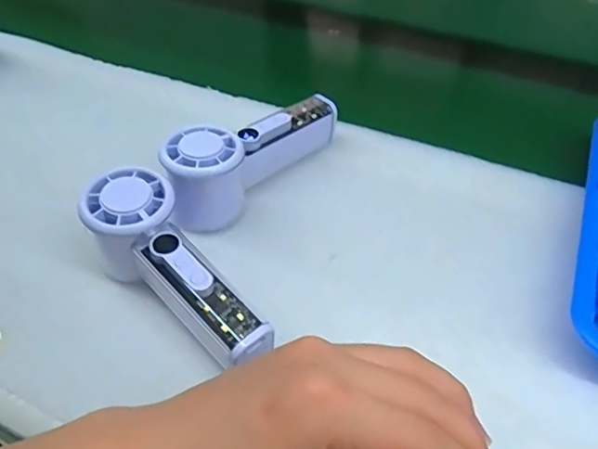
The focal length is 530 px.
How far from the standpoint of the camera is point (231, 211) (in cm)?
39.2

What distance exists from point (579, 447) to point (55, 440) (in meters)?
0.265

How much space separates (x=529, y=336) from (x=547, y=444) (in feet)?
0.230

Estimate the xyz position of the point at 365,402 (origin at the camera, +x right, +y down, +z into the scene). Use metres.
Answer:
(0.024, 0.065, 0.192)

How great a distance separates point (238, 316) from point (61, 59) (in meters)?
0.437

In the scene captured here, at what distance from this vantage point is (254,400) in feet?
0.646

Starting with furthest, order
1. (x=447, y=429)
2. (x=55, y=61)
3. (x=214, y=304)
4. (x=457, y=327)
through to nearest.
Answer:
(x=55, y=61) → (x=457, y=327) → (x=214, y=304) → (x=447, y=429)

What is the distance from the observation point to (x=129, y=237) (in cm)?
31.9

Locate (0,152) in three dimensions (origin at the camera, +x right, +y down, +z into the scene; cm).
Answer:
(-34.6, -8.3, 60.9)

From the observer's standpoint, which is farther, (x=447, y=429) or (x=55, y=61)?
(x=55, y=61)

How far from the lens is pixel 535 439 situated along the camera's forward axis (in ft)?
0.952

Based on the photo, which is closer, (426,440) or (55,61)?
(426,440)

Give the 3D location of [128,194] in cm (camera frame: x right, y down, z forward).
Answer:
(-10.6, -1.9, 32.7)

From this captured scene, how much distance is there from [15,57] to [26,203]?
0.612 ft

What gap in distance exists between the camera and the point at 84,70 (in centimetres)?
61.5

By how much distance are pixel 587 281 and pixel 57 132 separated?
0.576 metres

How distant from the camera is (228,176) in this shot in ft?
1.266

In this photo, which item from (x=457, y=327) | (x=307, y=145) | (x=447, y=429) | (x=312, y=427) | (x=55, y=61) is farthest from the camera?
(x=55, y=61)

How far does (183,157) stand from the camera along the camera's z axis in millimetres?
356

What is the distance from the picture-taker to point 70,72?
0.598 meters

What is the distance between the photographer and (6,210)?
0.650 metres

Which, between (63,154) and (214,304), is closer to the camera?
(214,304)

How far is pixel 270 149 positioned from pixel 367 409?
9.75 inches
